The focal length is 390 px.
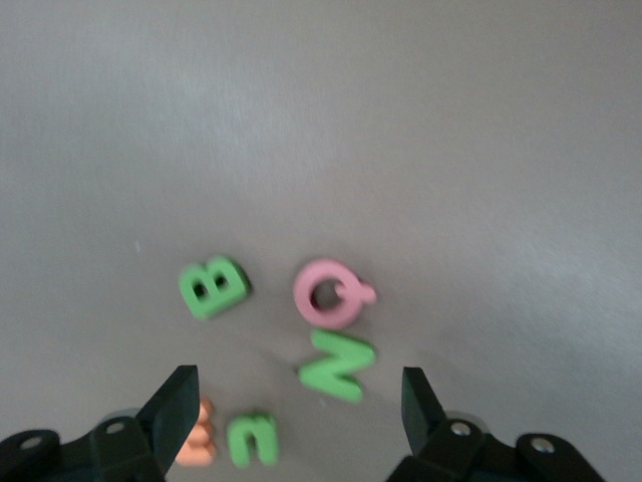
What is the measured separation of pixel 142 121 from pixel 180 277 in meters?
0.08

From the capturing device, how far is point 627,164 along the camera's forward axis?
0.18 meters

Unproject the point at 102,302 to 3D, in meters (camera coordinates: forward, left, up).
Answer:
(0.208, 0.119, -0.031)

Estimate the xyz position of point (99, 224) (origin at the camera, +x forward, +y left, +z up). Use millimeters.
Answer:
(205, 119, 11)

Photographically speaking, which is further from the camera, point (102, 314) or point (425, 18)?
point (102, 314)

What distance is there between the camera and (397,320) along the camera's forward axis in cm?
19.7

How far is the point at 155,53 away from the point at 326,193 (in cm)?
11.2

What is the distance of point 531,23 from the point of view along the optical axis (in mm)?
181

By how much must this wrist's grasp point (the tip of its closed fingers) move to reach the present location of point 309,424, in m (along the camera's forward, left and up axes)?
(0.041, -0.002, -0.032)

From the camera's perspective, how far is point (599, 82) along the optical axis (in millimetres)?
181

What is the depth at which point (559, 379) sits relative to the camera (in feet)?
0.63

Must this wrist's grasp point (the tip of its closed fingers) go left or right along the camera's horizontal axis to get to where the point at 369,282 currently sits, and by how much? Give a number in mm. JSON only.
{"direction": "right", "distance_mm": 33}

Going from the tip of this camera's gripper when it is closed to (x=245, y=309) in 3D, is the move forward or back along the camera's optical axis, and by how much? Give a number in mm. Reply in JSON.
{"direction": "forward", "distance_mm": 38}

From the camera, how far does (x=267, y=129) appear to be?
0.19 metres

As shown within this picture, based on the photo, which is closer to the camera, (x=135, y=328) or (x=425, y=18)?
(x=425, y=18)

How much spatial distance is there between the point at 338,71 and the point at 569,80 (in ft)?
0.36

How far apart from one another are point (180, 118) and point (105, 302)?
4.15 inches

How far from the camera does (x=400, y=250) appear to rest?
7.64 inches

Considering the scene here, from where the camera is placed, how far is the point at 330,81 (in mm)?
190

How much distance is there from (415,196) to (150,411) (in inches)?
5.64

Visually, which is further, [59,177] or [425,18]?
[59,177]

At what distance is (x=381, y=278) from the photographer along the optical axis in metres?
0.20

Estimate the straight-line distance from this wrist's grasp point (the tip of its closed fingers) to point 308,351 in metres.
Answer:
0.04

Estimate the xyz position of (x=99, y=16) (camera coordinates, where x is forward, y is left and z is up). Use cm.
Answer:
(19.6, 11.4, 11.6)

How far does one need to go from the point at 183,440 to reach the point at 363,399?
0.10 meters
